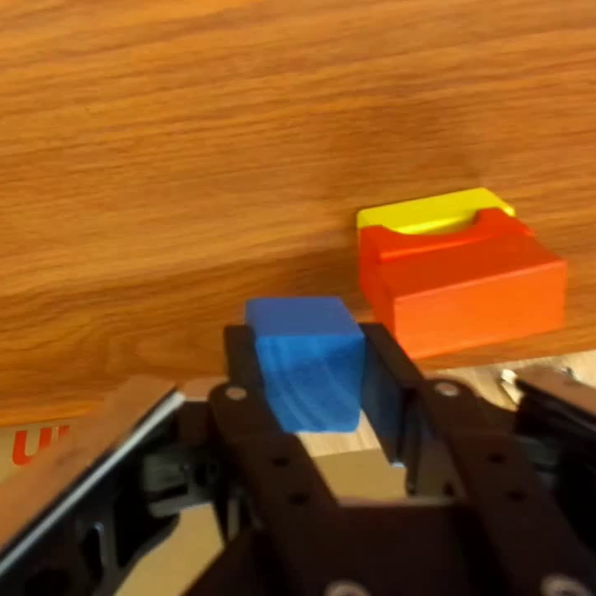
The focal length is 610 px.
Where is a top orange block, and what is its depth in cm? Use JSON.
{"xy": [479, 303], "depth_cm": 22.1}
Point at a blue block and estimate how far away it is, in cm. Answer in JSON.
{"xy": [311, 372], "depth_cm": 16.2}
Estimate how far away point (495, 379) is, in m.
0.348
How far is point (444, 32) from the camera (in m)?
0.252
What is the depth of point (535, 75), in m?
0.263
